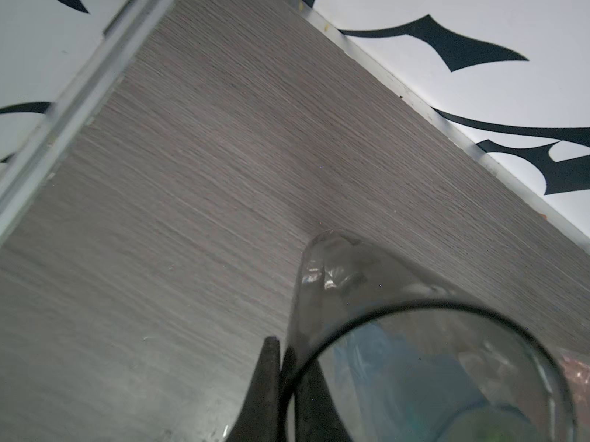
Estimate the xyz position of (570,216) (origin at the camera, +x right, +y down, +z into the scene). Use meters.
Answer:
(0.385, -0.007, 0.360)

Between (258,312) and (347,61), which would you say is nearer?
(258,312)

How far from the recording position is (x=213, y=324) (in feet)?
0.781

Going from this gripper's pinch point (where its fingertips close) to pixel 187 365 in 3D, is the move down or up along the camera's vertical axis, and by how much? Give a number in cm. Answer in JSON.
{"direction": "down", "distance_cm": 7.9}

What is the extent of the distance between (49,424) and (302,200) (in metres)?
0.286

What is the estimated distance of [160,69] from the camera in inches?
8.95

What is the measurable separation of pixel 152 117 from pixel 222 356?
0.734 feet

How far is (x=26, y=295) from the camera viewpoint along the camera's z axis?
0.203m

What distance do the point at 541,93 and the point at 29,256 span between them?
491 millimetres

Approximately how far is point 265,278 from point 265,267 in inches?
0.42

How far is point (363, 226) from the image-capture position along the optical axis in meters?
0.275

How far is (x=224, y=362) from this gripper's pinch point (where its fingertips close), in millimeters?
176

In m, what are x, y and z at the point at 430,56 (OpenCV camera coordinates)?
(0.146, -0.167, 0.266)

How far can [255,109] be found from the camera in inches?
9.79

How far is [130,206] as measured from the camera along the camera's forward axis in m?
0.222

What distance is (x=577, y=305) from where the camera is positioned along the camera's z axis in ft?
1.132

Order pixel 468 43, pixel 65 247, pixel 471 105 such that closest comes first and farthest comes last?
1. pixel 65 247
2. pixel 468 43
3. pixel 471 105

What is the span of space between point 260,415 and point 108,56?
34.5 cm

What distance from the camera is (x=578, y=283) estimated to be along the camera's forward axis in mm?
346

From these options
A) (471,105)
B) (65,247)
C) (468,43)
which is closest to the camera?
(65,247)

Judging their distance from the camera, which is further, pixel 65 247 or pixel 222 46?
pixel 222 46

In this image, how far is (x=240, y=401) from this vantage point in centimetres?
24.3

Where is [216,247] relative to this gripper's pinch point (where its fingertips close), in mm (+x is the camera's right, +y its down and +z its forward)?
(-72, -23, 143)

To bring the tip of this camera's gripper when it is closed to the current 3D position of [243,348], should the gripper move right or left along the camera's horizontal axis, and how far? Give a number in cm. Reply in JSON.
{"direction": "left", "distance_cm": 4.6}

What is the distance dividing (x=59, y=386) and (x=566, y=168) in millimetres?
562

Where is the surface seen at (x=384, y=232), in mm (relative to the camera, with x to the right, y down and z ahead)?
(99, 11, 281)
